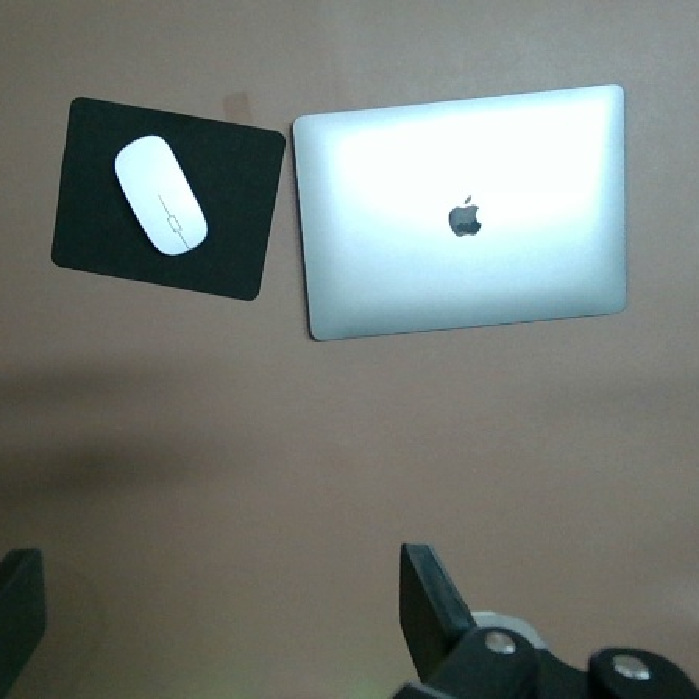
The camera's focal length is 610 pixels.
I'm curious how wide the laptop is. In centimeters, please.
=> 20.8cm
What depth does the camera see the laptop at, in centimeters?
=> 56.8cm
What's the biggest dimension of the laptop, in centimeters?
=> 30.2cm
